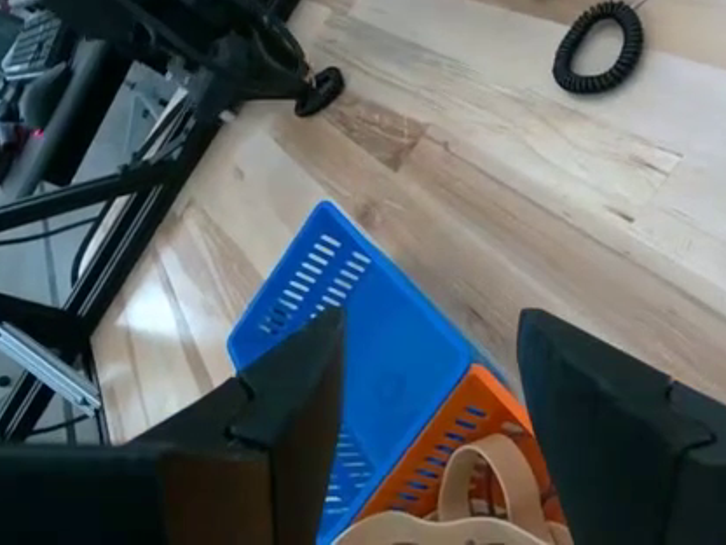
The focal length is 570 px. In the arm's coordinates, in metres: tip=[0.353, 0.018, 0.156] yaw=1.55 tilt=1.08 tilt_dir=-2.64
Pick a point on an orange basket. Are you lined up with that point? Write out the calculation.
Orange basket: pixel (480, 413)
Going straight down, the gripper lands at: (707, 443)
Gap right in the image ≈ -0.075 m
Gap up in the image ≈ 0.016 m
Image right, in the arm's axes = (cos(yaw), sin(yaw)) = (cos(1.55), sin(1.55)) = (0.021, 1.000)
Image up, in the arm's axes = (-sin(yaw), cos(yaw)) = (-1.000, 0.021)
Move = gap right × image right + gap up × image up = -0.075 × (0.021, 1.000) + 0.016 × (-1.000, 0.021) = (-0.018, -0.075) m
New position = tip + move = (0.353, 0.018) + (-0.018, -0.075) = (0.335, -0.057) m
Distance to move = √((-0.018)² + (-0.075)²) = 0.077 m
Lined up (within 0.02 m)? 0.077 ≥ 0.02, so no
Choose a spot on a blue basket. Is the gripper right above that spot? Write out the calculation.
Blue basket: pixel (407, 351)
Going straight down, the gripper lands at: (707, 443)
Gap right in the image ≈ -0.143 m
Gap up in the image ≈ 0.065 m
Image right, in the arm's axes = (cos(yaw), sin(yaw)) = (cos(1.55), sin(1.55)) = (0.021, 1.000)
Image up, in the arm's axes = (-sin(yaw), cos(yaw)) = (-1.000, 0.021)
Move = gap right × image right + gap up × image up = -0.143 × (0.021, 1.000) + 0.065 × (-1.000, 0.021) = (-0.068, -0.142) m
New position = tip + move = (0.353, 0.018) + (-0.068, -0.142) = (0.285, -0.124) m
Distance to move = √((-0.068)² + (-0.142)²) = 0.157 m
Lined up (within 0.02 m)? 0.157 ≥ 0.02, so no
